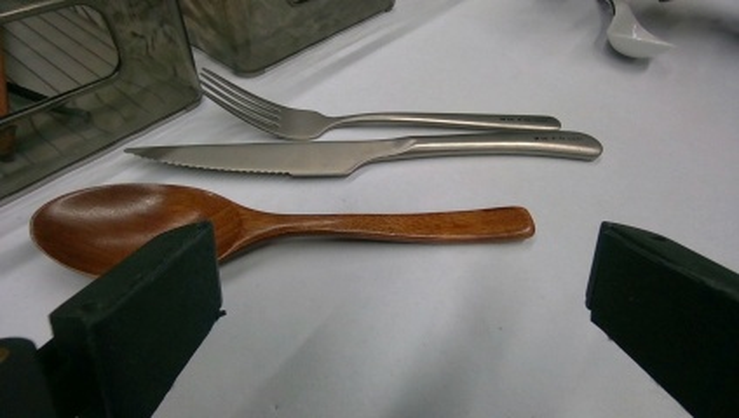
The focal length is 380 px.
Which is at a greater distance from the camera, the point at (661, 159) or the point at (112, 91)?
point at (661, 159)
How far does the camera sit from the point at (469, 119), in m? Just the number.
0.203
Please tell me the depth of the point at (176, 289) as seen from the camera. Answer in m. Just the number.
0.069
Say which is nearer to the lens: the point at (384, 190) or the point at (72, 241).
point at (72, 241)
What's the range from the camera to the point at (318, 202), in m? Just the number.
0.162
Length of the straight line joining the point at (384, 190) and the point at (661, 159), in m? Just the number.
0.159
